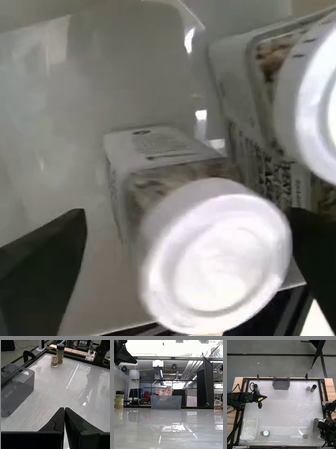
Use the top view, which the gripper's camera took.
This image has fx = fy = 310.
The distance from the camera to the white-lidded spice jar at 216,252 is 3.1 inches.
